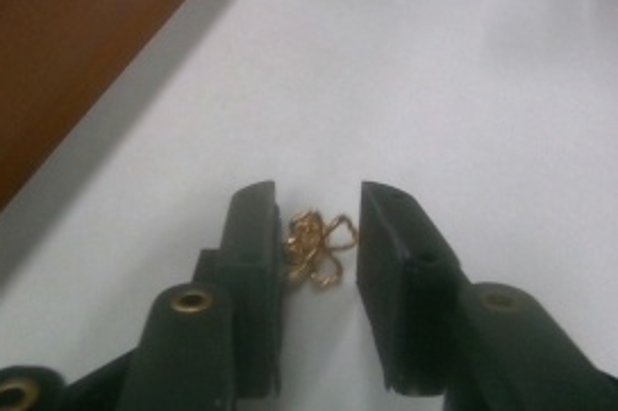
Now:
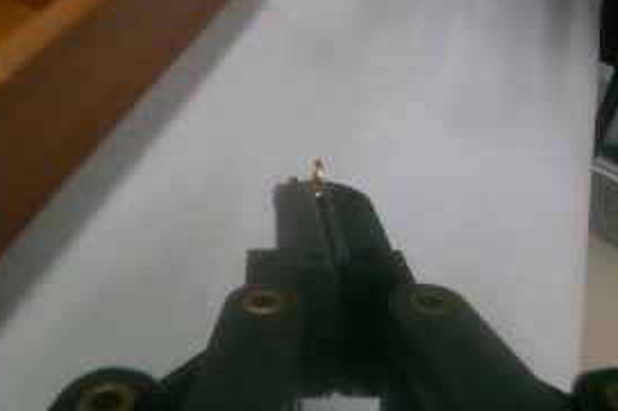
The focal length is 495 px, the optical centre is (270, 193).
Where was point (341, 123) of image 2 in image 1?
[374, 62]
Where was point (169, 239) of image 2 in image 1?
[183, 197]
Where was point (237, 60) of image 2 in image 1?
[250, 1]
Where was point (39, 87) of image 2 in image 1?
[10, 8]
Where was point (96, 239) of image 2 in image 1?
[98, 201]
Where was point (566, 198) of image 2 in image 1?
out of view
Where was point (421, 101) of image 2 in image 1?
[463, 34]
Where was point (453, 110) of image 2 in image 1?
[500, 42]
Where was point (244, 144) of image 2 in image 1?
[264, 89]
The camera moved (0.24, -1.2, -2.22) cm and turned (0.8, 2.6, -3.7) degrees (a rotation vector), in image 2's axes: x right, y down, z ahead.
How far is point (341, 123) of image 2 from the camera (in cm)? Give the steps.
Same point in image 1: (374, 62)
Lens distortion: small
With the camera's turn undone = (374, 62) rotated by (-0.8, -2.6, 3.7) degrees = (358, 77)
Disparity in y = 77 - 123 = -46 px
Pixels from centre = 77 - 193 = -116 px
Depth = (focal length * move down - pixels from centre * move ahead) / disparity = (495 * (-1.2) - (-116) * (-2.22)) / (-46) = (-594 - 257.52) / (-46) = -851.52 / (-46) = 18.5 cm
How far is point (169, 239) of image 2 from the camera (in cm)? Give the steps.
Same point in image 1: (183, 197)
Lens distortion: small
With the camera's turn undone = (183, 197) rotated by (-0.8, -2.6, 3.7) degrees = (159, 198)
Disparity in y = 198 - 239 = -41 px
Pixels from centre = 198 - 193 = 5 px
Depth = (focal length * move down - pixels from centre * move ahead) / disparity = (495 * (-1.2) - 5 * (-2.22)) / (-41) = (-594 - (-11.1)) / (-41) = -582.9 / (-41) = 14.2 cm
